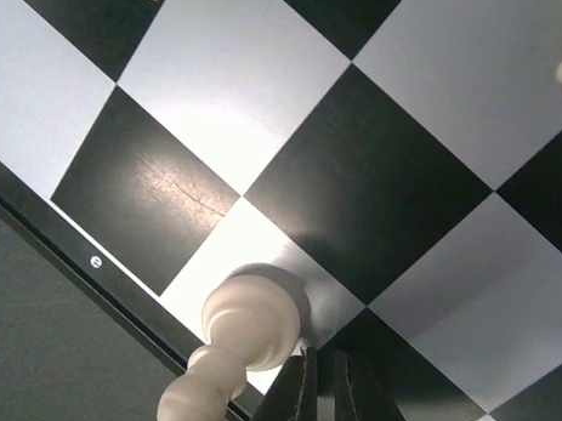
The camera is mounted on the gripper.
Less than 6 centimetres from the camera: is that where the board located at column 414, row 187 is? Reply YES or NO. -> NO
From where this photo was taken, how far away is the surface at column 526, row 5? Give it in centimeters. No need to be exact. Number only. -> 7
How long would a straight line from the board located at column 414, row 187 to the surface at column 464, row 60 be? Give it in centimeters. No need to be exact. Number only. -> 2
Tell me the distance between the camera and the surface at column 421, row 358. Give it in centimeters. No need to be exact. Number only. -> 9
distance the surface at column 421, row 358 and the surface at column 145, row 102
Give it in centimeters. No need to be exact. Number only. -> 7
